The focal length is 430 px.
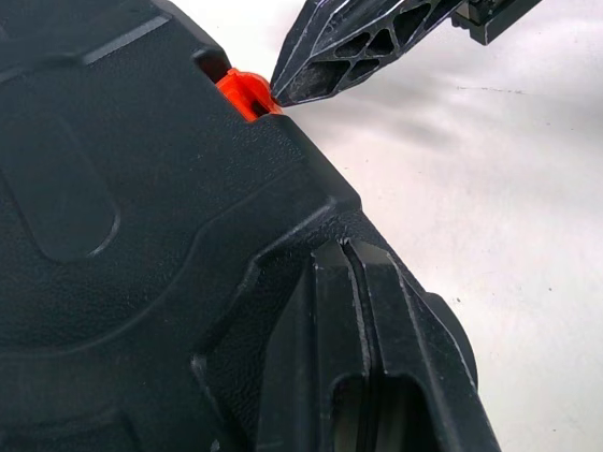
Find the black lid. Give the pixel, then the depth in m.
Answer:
[94, 243], 0.108 m

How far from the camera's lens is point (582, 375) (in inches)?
5.19

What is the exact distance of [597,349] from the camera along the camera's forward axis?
13.6 cm

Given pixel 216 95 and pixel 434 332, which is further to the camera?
pixel 216 95

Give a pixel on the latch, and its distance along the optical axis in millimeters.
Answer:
(241, 91), 135 millimeters

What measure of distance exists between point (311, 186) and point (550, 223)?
105 millimetres

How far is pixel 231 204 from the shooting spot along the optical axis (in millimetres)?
108

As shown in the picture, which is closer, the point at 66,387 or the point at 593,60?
the point at 66,387

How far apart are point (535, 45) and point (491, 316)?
13.9 centimetres

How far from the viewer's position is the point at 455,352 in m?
0.064

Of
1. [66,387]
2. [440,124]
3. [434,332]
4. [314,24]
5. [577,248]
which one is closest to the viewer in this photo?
[434,332]

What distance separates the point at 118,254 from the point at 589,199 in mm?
167

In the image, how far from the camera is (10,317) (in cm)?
10.2

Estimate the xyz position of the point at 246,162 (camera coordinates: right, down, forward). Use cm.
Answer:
(-1.5, -1.7, 11.4)

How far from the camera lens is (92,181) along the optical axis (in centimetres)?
11.7

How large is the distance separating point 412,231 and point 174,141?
0.294 ft

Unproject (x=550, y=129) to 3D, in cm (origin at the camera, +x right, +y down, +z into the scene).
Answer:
(10.5, -4.1, 17.7)

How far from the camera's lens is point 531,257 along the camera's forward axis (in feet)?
0.497

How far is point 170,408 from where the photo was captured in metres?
0.087
